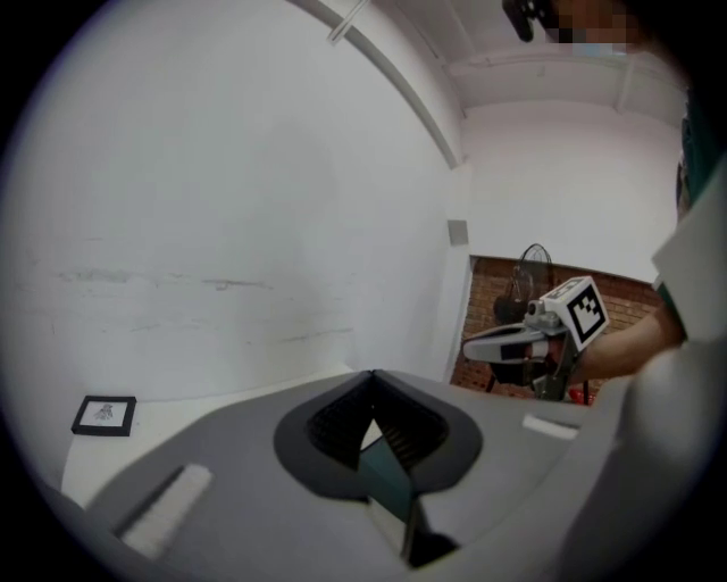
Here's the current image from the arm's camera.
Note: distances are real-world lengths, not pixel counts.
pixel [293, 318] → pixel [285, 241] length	21 cm
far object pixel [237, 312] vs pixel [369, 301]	pixel [369, 301]
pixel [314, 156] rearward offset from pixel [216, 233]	11 cm
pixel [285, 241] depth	39 cm
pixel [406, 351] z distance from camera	99 cm
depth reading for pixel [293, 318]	44 cm
